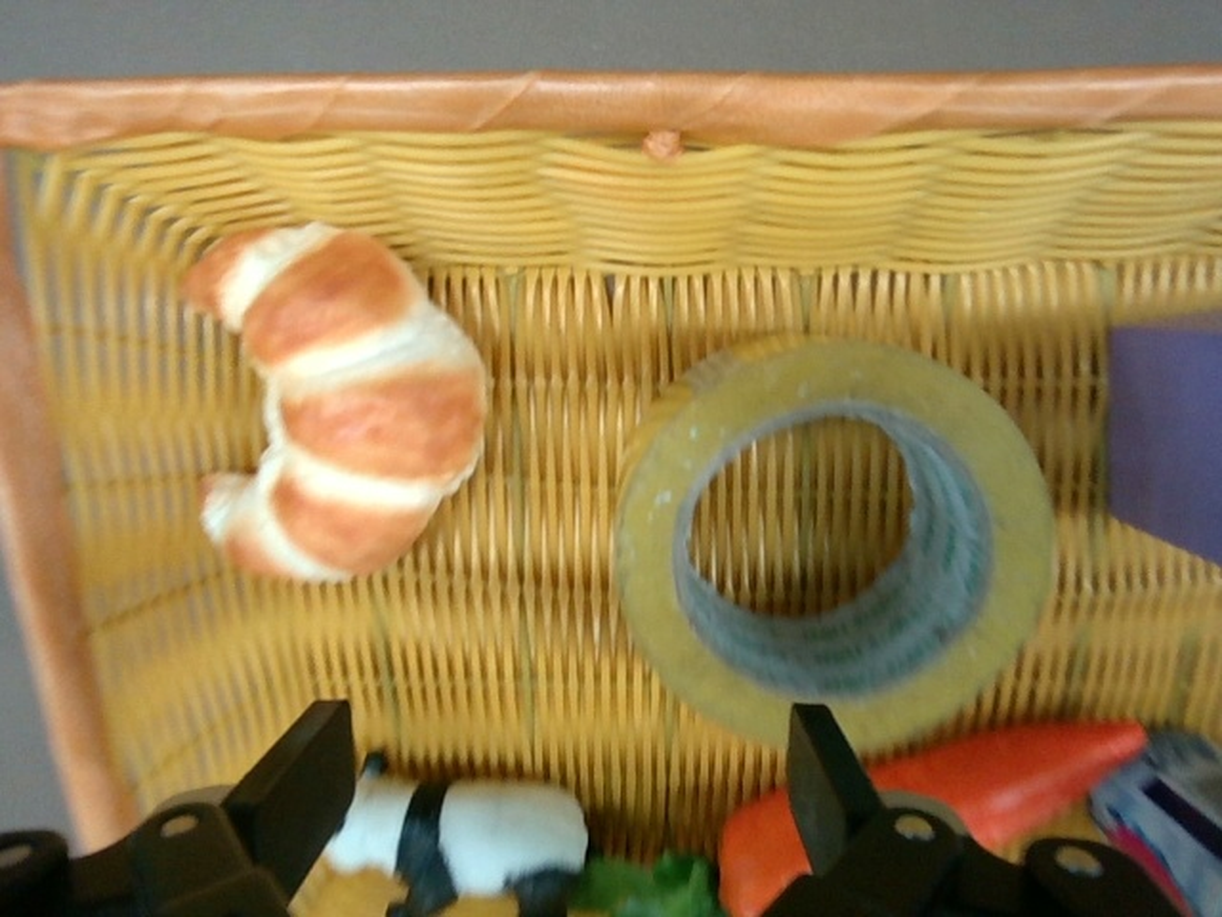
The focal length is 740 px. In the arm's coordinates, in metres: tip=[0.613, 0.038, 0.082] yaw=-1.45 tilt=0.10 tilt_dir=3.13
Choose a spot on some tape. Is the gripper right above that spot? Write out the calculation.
Tape: at (835, 539)
Spot straight below the gripper: (589, 609)
Offset right in the picture ≈ 0.081 m
Offset up in the picture ≈ 0.022 m
Picture right, in the arm's axes = (cos(yaw), sin(yaw)) = (cos(-1.45), sin(-1.45)) = (0.121, -0.993)
Picture up, in the arm's axes = (-sin(yaw), cos(yaw)) = (0.993, 0.121)
Move = offset right · picture right + offset up · picture up = 0.081 · (0.121, -0.993) + 0.022 · (0.993, 0.121) = (0.032, -0.078) m
Goal = tip + move = (0.613, 0.038) + (0.032, -0.078) = (0.645, -0.040) m
Length of the move = √(0.032² + (-0.078)²) = 0.084 m
Lined up (within 0.02 m)? 0.084 ≥ 0.02, so no
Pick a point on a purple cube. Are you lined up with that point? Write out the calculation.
Purple cube: at (1165, 438)
Spot straight below the gripper: (589, 609)
Offset right in the picture ≈ 0.163 m
Offset up in the picture ≈ 0.058 m
Picture right, in the arm's axes = (cos(yaw), sin(yaw)) = (cos(-1.45), sin(-1.45)) = (0.121, -0.993)
Picture up, in the arm's axes = (-sin(yaw), cos(yaw)) = (0.993, 0.121)
Move = offset right · picture right + offset up · picture up = 0.163 · (0.121, -0.993) + 0.058 · (0.993, 0.121) = (0.077, -0.155) m
Goal = tip + move = (0.613, 0.038) + (0.077, -0.155) = (0.690, -0.117) m
Length of the move = √(0.077² + (-0.155)²) = 0.173 m
Lined up (within 0.02 m)? 0.173 ≥ 0.02, so no
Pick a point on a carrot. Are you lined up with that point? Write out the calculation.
Carrot: at (1020, 768)
Spot straight below the gripper: (589, 609)
Offset right in the picture ≈ 0.136 m
Offset up in the picture ≈ -0.049 m
Picture right, in the arm's axes = (cos(yaw), sin(yaw)) = (cos(-1.45), sin(-1.45)) = (0.121, -0.993)
Picture up, in the arm's axes = (-sin(yaw), cos(yaw)) = (0.993, 0.121)
Move = offset right · picture right + offset up · picture up = 0.136 · (0.121, -0.993) + (-0.049) · (0.993, 0.121) = (-0.032, -0.141) m
Goal = tip + move = (0.613, 0.038) + (-0.032, -0.141) = (0.581, -0.103) m
Length of the move = √((-0.032)² + (-0.141)²) = 0.145 m
Lined up (within 0.02 m)? 0.145 ≥ 0.02, so no
